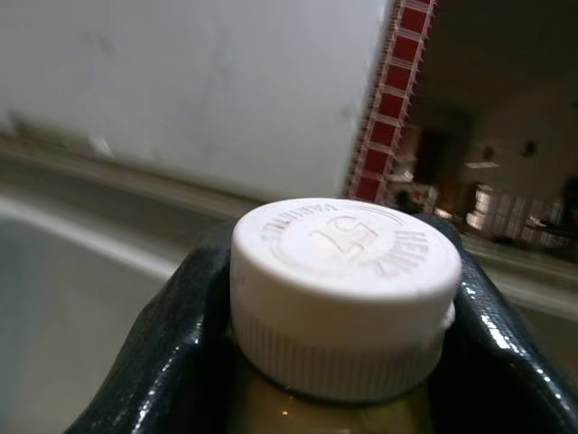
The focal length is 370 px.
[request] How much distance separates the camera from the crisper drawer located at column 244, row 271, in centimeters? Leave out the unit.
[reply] not in the image
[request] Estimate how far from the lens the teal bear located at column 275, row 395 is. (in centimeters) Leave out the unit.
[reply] not in view
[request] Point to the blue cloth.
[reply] not in view
